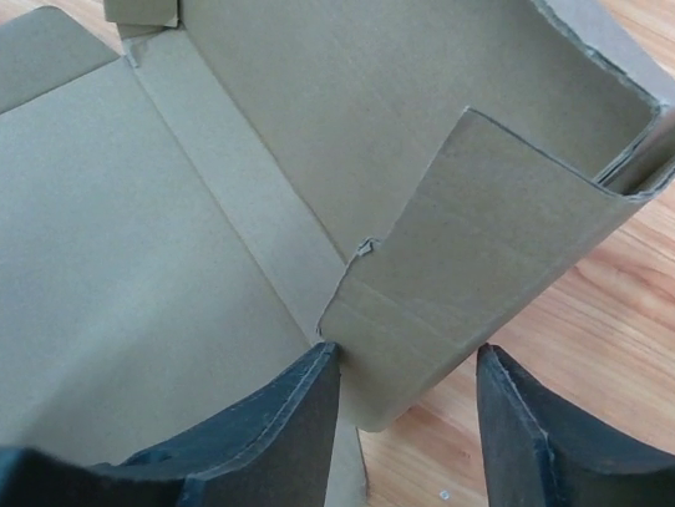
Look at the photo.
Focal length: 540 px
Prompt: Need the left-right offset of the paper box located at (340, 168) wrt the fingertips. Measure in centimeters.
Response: 1.7 cm to the left

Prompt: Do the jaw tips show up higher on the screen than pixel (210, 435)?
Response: yes

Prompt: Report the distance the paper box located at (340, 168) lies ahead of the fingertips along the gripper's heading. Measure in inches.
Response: 2.8 in

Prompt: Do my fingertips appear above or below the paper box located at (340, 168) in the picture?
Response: below

